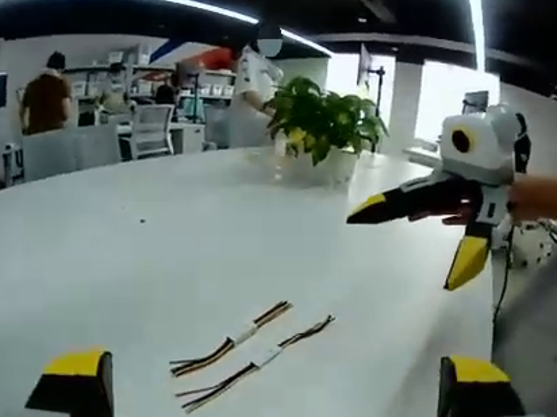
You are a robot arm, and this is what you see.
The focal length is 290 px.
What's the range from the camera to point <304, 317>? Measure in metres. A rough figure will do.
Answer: 0.3 meters
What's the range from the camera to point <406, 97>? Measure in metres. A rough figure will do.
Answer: 5.0 meters
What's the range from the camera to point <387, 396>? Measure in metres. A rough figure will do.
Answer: 0.2 meters
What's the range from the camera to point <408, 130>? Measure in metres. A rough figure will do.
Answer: 5.1 meters
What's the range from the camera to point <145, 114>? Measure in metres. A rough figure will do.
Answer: 2.9 meters
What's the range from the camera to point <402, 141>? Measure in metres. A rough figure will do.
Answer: 5.2 meters
